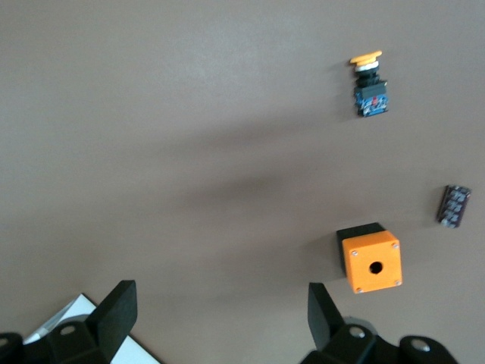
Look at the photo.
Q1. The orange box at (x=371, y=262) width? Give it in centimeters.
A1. 7.9 cm

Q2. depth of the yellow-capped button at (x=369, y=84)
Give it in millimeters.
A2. 387 mm

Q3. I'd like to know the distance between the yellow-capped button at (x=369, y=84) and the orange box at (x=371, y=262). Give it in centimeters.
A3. 25.0 cm

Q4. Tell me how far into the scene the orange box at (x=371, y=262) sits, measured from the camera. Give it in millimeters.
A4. 427 mm

